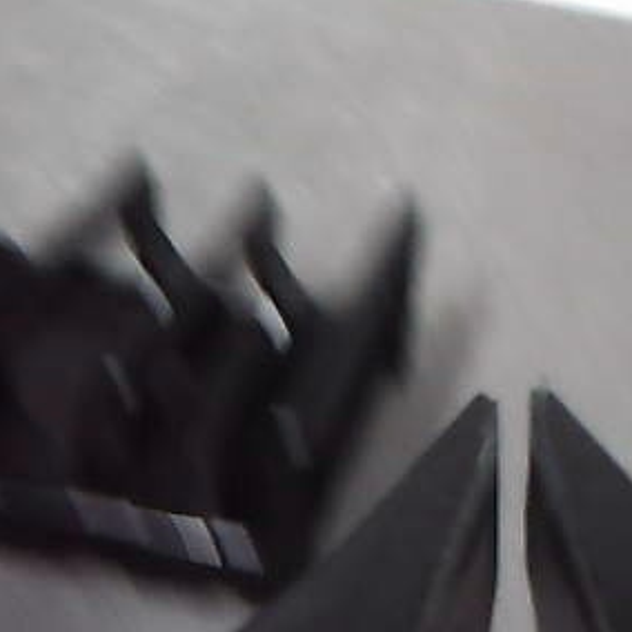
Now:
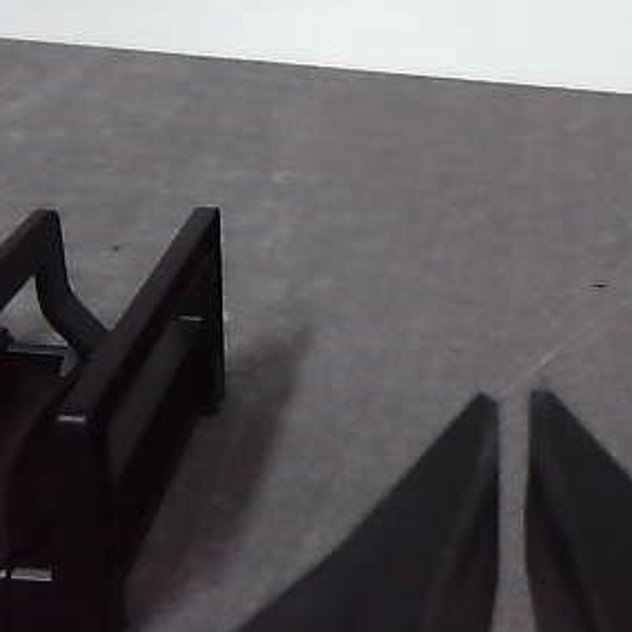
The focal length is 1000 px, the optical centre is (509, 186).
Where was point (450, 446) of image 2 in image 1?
on the gripper
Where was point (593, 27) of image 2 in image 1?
out of view
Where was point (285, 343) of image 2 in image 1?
[463, 304]
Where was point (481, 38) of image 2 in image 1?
out of view
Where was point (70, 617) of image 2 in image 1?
[266, 568]
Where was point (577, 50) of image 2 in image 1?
out of view
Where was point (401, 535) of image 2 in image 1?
on the gripper
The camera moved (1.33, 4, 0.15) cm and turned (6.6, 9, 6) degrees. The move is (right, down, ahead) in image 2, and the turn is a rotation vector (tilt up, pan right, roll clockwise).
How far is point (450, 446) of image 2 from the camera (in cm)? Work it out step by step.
In image 1: it moves with the camera, so can't triangulate
Depth by eye ≈ 10.5 cm
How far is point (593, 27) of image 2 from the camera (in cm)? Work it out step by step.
In image 1: out of view, so can't triangulate
Depth by eye ≈ 72.2 cm
